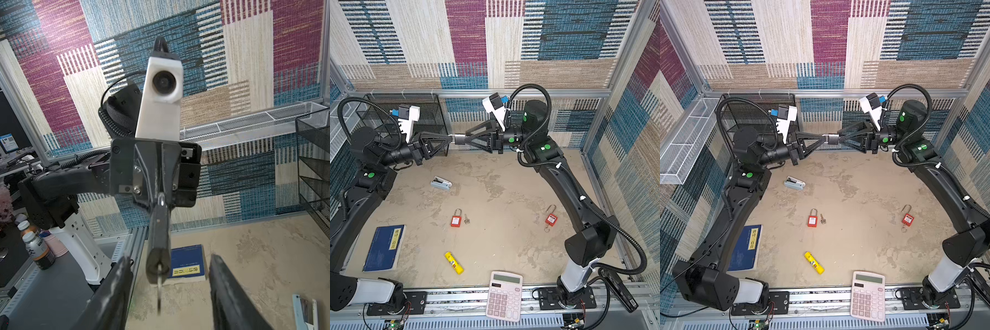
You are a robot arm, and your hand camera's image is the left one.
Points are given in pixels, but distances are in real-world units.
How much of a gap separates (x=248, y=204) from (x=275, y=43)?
55.0cm

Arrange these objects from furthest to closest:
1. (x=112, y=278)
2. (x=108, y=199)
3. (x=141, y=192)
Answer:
(x=108, y=199) → (x=141, y=192) → (x=112, y=278)

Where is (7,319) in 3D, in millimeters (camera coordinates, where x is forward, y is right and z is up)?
(656, -535, -492)

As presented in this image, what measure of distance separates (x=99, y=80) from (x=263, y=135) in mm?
557

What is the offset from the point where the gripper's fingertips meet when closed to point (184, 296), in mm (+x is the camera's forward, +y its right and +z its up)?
(471, 59, -323)

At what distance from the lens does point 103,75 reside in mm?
624

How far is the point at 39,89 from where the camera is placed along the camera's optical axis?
0.662 meters

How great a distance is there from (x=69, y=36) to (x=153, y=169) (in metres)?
0.642

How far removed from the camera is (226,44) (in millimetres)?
555

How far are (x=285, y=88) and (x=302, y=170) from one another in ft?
1.005

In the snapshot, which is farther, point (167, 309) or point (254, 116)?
point (254, 116)

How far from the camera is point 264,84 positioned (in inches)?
23.18

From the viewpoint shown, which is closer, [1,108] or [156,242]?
[156,242]

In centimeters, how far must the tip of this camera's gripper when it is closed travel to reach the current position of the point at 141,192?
9.8

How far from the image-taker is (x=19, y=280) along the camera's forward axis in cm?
80.6

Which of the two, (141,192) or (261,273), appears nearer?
(141,192)

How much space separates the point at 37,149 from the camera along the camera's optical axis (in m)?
0.736

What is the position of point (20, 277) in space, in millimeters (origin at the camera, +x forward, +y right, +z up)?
(816, -613, -450)

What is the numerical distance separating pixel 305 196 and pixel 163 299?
0.630 meters

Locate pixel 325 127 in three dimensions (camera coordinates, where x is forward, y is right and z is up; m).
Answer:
(0.523, 0.468, 0.101)

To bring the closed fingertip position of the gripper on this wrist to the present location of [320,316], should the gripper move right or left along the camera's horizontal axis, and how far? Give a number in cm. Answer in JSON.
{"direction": "right", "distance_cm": 37.2}

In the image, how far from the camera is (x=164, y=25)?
0.550 m

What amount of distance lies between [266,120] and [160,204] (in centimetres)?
58.2

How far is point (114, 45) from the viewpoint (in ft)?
1.919

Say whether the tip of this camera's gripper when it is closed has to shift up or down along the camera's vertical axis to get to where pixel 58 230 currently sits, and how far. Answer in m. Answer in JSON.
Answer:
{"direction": "down", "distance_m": 0.094}

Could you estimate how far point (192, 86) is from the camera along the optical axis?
2.007 feet

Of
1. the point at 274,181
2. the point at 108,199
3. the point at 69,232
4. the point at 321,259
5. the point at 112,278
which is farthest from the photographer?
the point at 108,199
